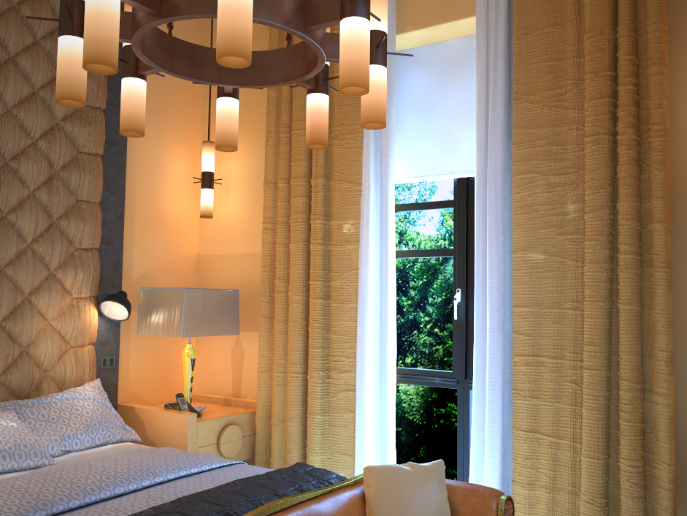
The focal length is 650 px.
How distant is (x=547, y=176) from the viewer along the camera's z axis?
3251 mm

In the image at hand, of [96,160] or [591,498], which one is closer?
[591,498]

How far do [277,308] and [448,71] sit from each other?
1814 mm

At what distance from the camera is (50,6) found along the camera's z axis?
3.80m

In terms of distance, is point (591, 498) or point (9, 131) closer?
point (591, 498)

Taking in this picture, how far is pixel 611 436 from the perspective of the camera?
3.02m

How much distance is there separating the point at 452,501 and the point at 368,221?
1.73 metres

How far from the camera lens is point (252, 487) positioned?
2.60 metres

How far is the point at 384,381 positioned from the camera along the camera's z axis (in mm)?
3774

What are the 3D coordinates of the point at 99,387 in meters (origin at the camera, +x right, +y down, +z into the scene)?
(-1.44, 0.77, 3.84)

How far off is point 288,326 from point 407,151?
134cm

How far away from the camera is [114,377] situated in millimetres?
4123

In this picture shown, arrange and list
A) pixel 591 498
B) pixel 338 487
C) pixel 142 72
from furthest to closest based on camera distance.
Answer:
pixel 591 498
pixel 338 487
pixel 142 72

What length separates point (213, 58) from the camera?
2376 millimetres

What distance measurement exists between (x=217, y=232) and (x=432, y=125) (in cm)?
175

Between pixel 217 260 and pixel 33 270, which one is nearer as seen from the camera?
pixel 33 270

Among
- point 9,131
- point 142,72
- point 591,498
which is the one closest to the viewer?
point 142,72

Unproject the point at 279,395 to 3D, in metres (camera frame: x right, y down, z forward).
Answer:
(-0.40, 0.85, 4.03)

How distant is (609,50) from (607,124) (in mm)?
361

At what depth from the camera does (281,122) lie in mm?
4177

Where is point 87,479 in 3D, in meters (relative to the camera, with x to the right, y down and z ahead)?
(-1.05, 0.91, 2.67)

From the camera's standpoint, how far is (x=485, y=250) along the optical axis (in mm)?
3486

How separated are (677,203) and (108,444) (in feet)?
10.6
